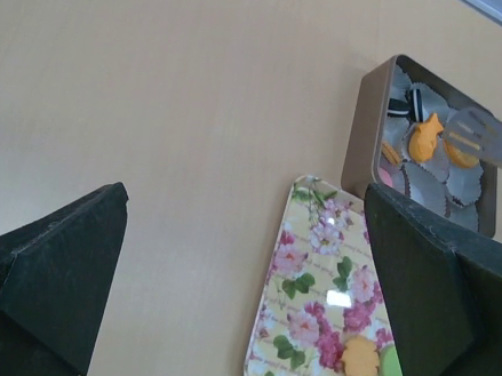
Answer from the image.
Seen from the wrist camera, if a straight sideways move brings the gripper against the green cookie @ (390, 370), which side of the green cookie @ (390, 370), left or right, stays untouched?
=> Right.
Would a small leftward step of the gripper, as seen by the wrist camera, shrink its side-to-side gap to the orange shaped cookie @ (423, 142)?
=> No.
